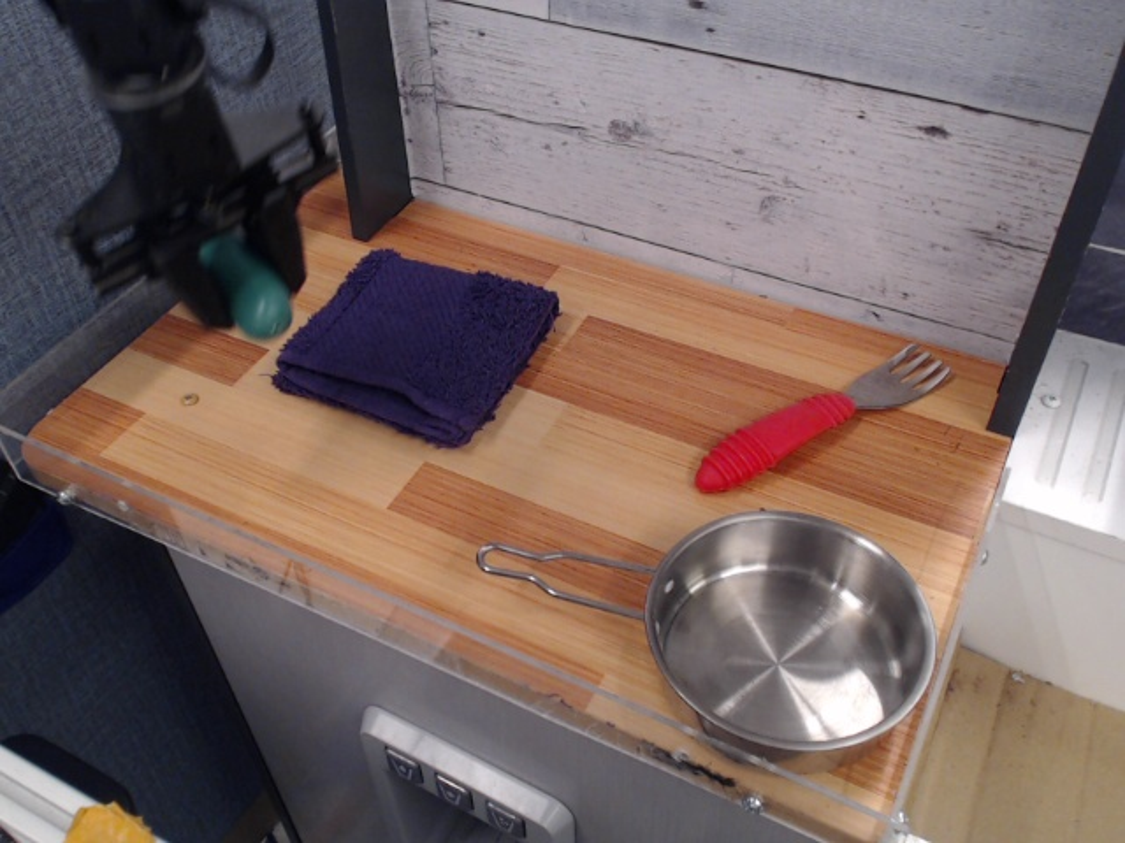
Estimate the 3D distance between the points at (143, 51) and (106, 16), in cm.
1.4
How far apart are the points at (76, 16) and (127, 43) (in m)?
0.015
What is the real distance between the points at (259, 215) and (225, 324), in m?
0.049
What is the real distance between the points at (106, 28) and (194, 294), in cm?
10.5
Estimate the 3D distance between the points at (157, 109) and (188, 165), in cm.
3.1
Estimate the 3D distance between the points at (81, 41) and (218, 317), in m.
0.119
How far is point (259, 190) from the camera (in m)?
0.398
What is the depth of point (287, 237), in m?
0.409
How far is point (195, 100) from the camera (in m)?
0.351
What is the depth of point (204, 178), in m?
0.372
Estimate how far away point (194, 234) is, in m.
0.393
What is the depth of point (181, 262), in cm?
38.6
